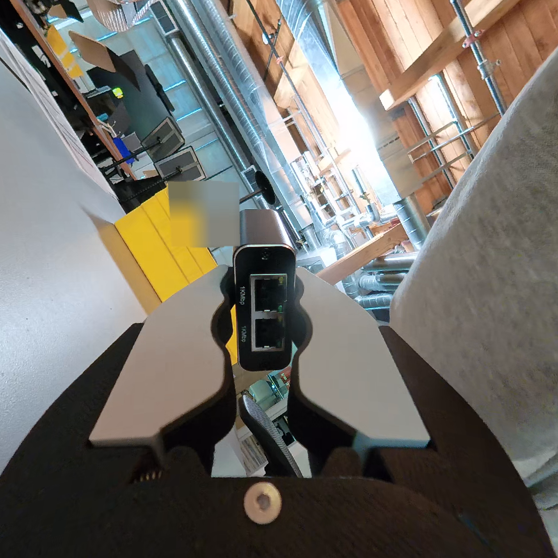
Is pixel [54, 13] set back farther from the camera than pixel [32, 142]?
a: Yes
b: No
a: Yes
Find the distance between the grey sleeve at pixel [541, 279] and the small dark switch at pixel [265, 305].
a: 19.7 centimetres
b: 28.9 centimetres
c: 9.2 centimetres
d: 13.5 centimetres
c: 9.2 centimetres
Estimate how far from the lens the small dark switch at pixel [265, 305] is.
a: 11.4 centimetres
b: 19.7 centimetres
a: 11.4 centimetres
What's the range from the camera to pixel [270, 366]?
a: 3.5 centimetres
b: 6.4 centimetres
c: 12.0 centimetres
d: 1.9 centimetres
c: 12.0 centimetres
Where along the depth axis is the grey sleeve at pixel [541, 279], counting from the camera?
a: 26.7 centimetres
b: 16.9 centimetres
c: 10.7 centimetres
c: 10.7 centimetres
How far away from the viewer does pixel [402, 121] sit?
a: 341.9 centimetres
b: 150.9 centimetres
c: 227.1 centimetres
d: 514.8 centimetres
a: 341.9 centimetres
